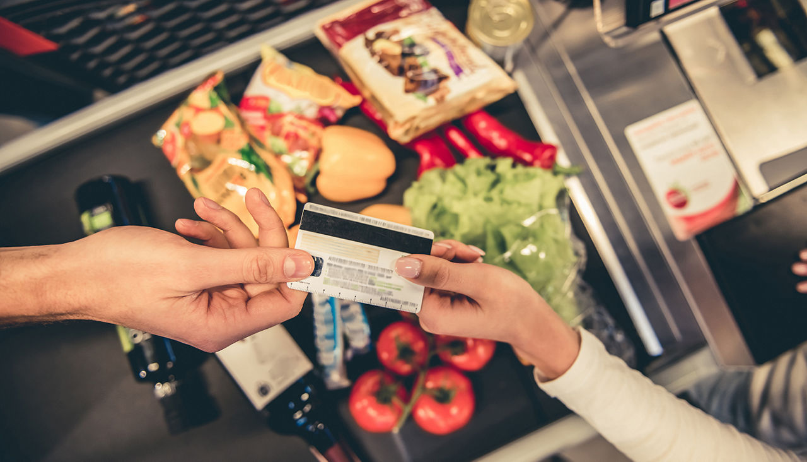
Taking depth into account, what's the distance between the sweater cuff at x=578, y=368 and the clear plastic wrapper at x=516, y=233?
A. 18.8 cm
B. 28.2 cm
C. 8.4 cm
D. 12.6 cm

D

Give me the width of the red chili pepper at x=509, y=141, please.
A. 2.9 cm
B. 1.5 cm
C. 0.8 cm
D. 0.4 cm

A

Width of the tomato on the vine at x=444, y=401 greater than 4 cm?
A. Yes
B. No

A

Farther one, the red chili pepper at x=509, y=141 or the clear plastic wrapper at x=516, y=233?
A. the red chili pepper
B. the clear plastic wrapper

A

i need the depth for the sweater cuff
A. 21.7 cm
B. 34.3 cm

B

Camera-to-tomato on the vine at x=444, y=401 range?
A. 19.0 cm
B. 40.9 cm
C. 87.8 cm

B

